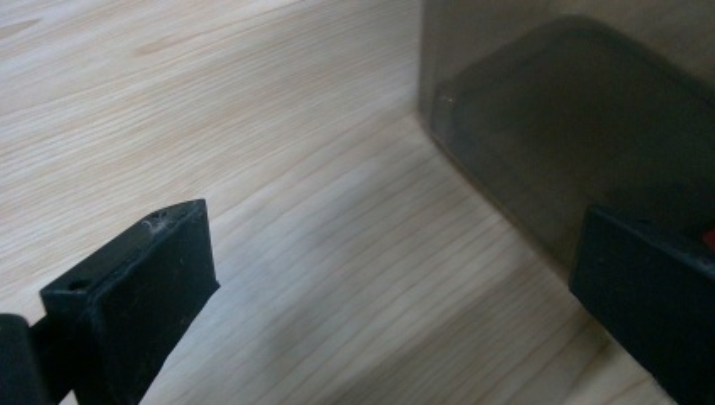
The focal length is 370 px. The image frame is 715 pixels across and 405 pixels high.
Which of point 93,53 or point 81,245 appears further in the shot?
point 93,53

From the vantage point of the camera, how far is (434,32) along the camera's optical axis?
0.612 ft

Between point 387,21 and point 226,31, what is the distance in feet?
0.273

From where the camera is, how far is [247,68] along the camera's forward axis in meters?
0.176

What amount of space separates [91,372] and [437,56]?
17.6cm

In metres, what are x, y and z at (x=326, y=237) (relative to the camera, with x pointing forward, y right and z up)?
(0.136, -0.012, -0.013)

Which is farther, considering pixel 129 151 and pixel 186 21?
pixel 186 21

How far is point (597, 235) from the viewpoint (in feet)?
0.264

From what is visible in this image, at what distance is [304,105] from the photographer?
16.5 cm

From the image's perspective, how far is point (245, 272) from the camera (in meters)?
0.130

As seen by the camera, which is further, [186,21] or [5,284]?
[186,21]

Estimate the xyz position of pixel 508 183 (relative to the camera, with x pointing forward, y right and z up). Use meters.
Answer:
(0.142, 0.059, 0.008)

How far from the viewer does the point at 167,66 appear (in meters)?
0.176

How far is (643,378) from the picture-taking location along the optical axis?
0.114m

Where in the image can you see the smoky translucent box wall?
[575, 127]

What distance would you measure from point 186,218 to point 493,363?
0.331 ft

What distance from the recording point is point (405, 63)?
177 mm

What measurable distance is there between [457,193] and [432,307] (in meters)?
0.046
